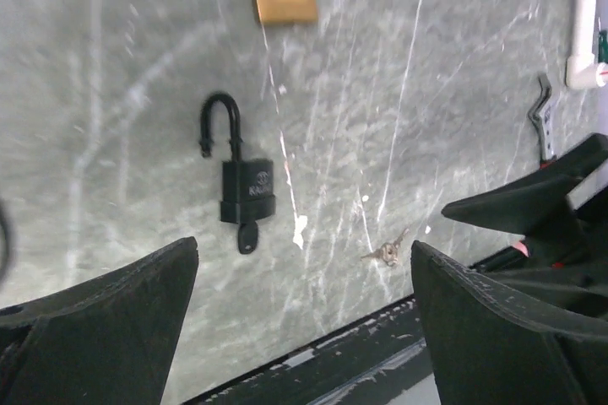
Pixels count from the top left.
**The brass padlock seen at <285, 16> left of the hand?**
yes

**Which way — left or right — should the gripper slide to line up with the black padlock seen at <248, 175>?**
left

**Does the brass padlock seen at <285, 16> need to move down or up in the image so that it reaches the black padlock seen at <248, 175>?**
down

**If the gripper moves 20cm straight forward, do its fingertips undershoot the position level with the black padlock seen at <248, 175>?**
no

